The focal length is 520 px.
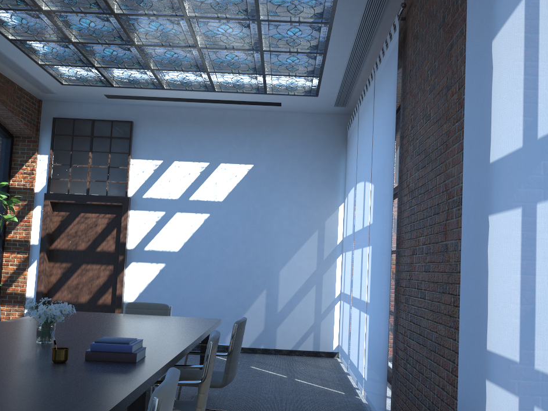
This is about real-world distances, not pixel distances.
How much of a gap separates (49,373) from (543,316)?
2.27 meters

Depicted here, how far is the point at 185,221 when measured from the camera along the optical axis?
28.0 ft

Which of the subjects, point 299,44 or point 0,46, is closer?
point 299,44

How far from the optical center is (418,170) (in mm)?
4093

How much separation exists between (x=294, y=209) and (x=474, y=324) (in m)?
6.07

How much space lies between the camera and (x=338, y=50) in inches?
245

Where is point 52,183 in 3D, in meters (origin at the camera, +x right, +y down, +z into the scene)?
(-3.66, -0.37, 8.59)

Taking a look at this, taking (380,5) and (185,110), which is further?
(185,110)

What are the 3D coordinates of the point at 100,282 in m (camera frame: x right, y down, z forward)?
(-2.86, 1.26, 8.48)

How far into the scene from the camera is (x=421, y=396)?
3.61 meters

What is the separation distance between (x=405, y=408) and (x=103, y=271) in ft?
19.5

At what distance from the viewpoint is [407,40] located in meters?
4.76

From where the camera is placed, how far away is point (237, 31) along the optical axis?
19.4 feet

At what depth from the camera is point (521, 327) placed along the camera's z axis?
2011 mm

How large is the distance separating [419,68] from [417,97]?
24cm

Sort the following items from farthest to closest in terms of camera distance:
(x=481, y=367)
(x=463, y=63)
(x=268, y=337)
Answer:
(x=268, y=337) → (x=463, y=63) → (x=481, y=367)

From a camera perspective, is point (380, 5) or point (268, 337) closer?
point (380, 5)

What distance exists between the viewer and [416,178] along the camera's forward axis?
4134 millimetres

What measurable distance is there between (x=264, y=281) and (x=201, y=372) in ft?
12.2

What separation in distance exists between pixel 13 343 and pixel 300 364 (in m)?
4.82

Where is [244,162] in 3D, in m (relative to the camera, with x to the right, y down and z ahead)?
(-0.49, -0.71, 8.62)

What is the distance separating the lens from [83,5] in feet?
18.1

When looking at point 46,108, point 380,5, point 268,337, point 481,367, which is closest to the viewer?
point 481,367
